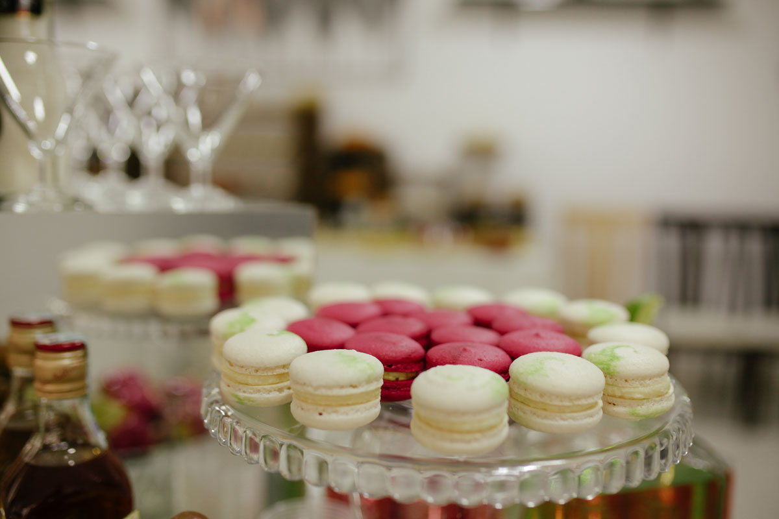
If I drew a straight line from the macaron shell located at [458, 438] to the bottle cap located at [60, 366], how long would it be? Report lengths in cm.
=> approximately 19.9 centimetres
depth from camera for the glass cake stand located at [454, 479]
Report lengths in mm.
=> approximately 370 millimetres
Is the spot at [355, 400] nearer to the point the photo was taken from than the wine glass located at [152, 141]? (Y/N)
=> Y
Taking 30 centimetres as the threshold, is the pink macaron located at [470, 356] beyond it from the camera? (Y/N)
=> Y
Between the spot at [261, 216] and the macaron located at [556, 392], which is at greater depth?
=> the spot at [261, 216]
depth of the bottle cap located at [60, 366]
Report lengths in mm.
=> approximately 403 millimetres
